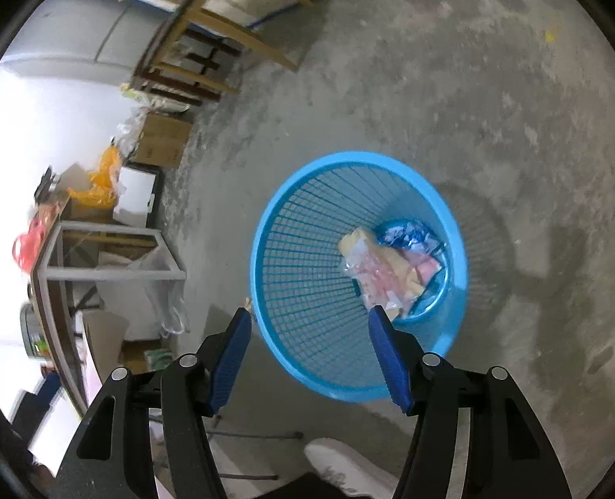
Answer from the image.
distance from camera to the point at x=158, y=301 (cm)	101.9
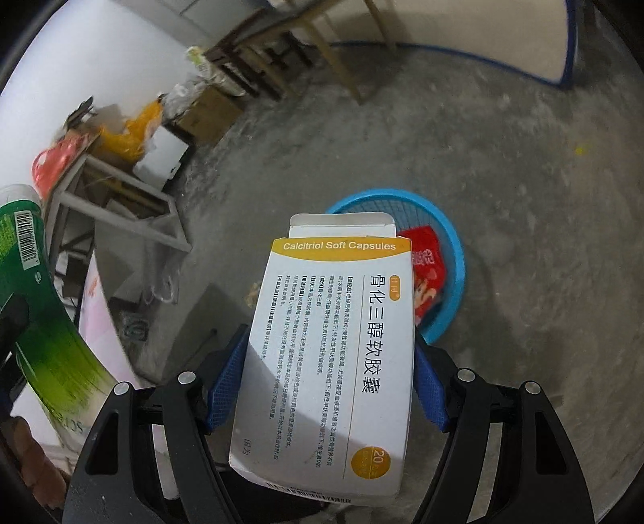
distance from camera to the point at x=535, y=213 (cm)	38.8
